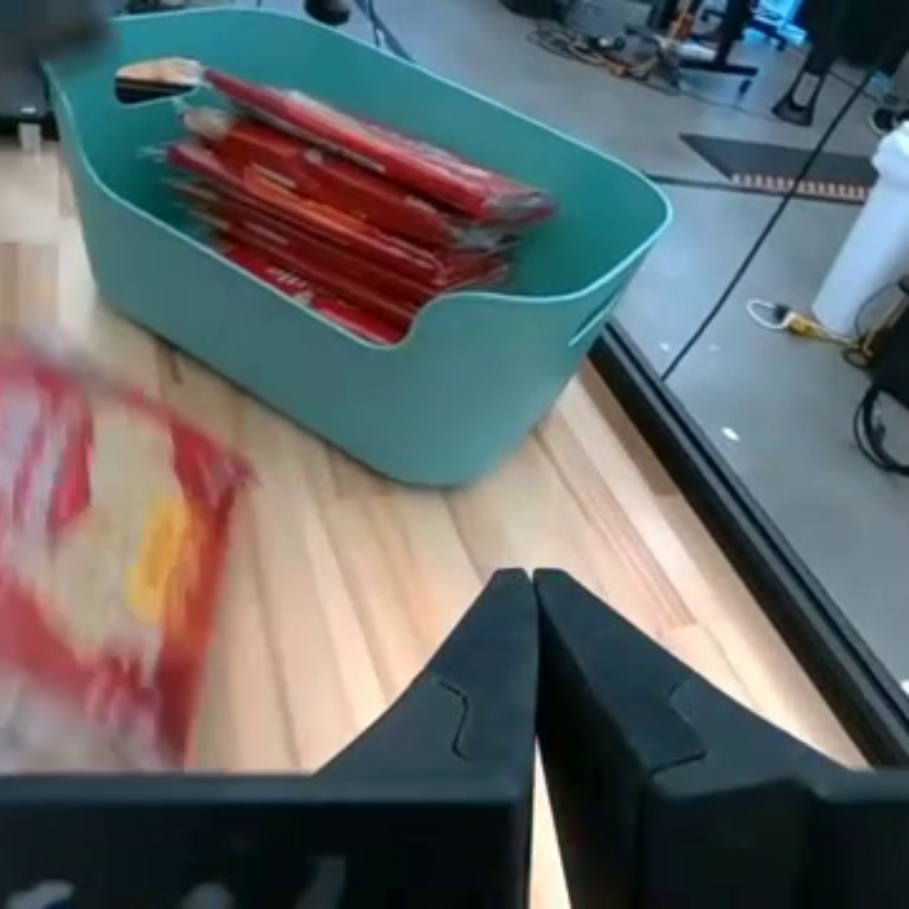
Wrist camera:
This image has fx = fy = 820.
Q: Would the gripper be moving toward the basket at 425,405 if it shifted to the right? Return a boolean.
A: False
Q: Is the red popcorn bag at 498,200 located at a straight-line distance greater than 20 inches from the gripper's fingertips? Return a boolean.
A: False
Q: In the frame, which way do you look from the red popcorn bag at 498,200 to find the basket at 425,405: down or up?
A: Down
